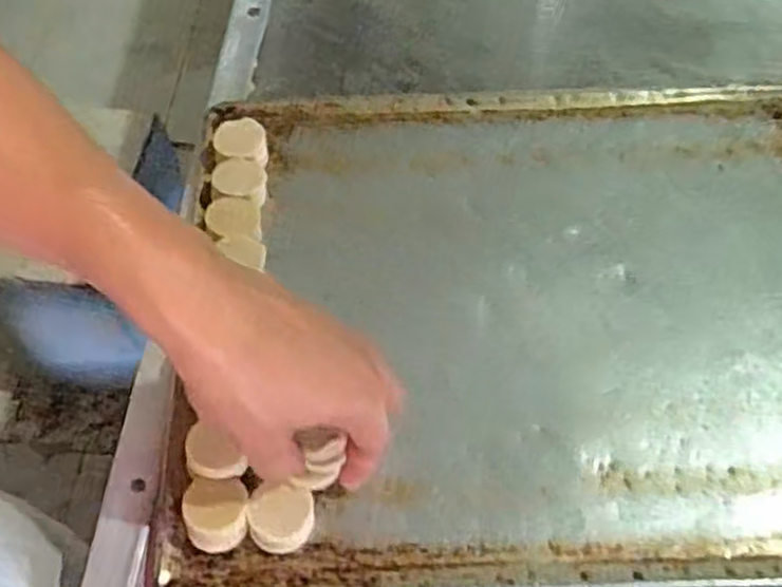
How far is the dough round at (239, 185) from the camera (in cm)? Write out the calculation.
Edge pixels: (210, 182), (267, 182)
True size ~ 3.7 cm
Size in the image = 267 - 210 = 57 px
Focal length ~ 780 px
Distance from the camera = focal length * true size / size in the image = 780 * 3.7 / 57 = 50.6 cm
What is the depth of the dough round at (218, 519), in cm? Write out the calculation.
Edge pixels: (213, 479), (213, 553)
True size ~ 4.0 cm
Size in the image = 553 - 479 = 74 px
Distance from the camera = focal length * true size / size in the image = 780 * 4.0 / 74 = 42.2 cm
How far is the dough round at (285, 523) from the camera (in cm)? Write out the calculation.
Edge pixels: (280, 484), (280, 554)
True size ~ 3.7 cm
Size in the image = 554 - 484 = 70 px
Distance from the camera = focal length * true size / size in the image = 780 * 3.7 / 70 = 41.2 cm
